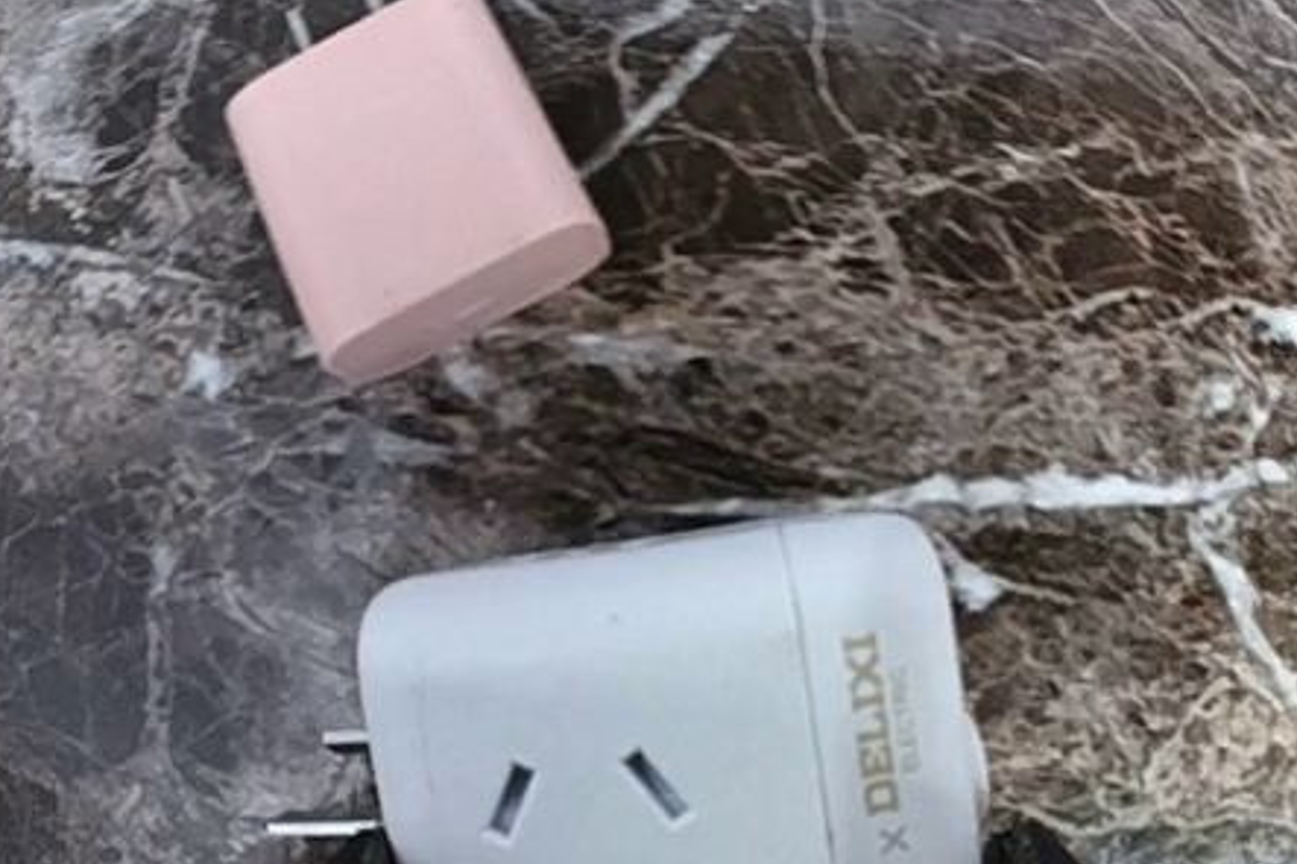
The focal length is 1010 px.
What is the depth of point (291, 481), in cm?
14.8
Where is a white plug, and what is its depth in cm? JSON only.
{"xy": [683, 765], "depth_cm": 8.6}
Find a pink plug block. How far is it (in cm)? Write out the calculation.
Position in the image: (428, 209)
Opposite edges: (277, 250), (542, 112)
Size in the image = sqrt((542 - 277)^2 + (250 - 112)^2) = 299 px
Physical size ≈ 4.1 cm
Distance from the camera = focal length * physical size / size in the image = 1010 * 4.1 / 299 = 13.8 cm
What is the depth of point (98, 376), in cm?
15.0
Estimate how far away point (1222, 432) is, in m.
0.148
